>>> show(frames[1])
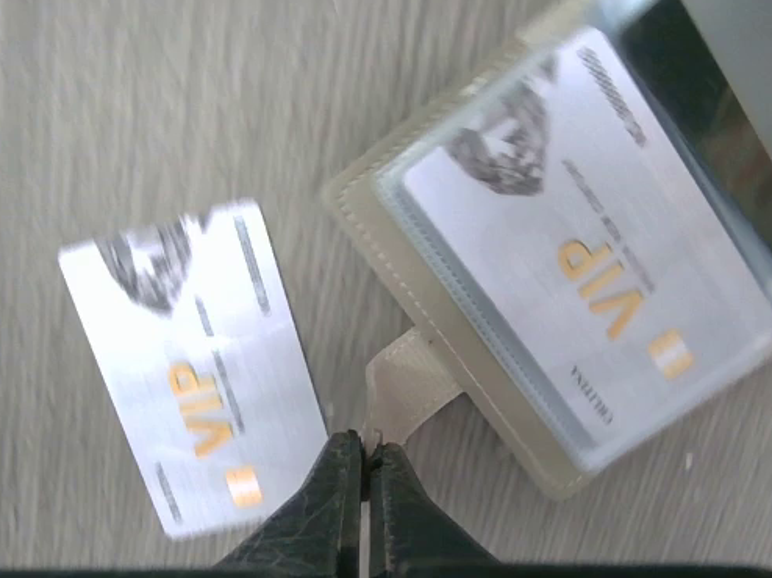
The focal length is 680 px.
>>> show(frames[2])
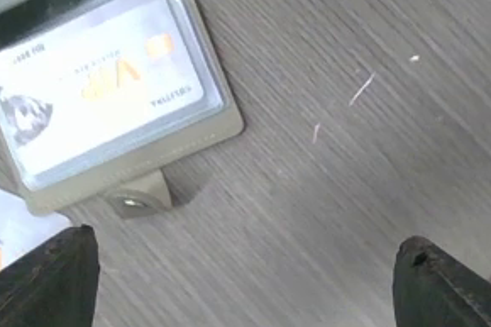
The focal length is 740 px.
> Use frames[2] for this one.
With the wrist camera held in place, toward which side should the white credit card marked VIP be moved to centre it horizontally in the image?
right
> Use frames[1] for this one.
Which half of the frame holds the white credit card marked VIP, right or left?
right
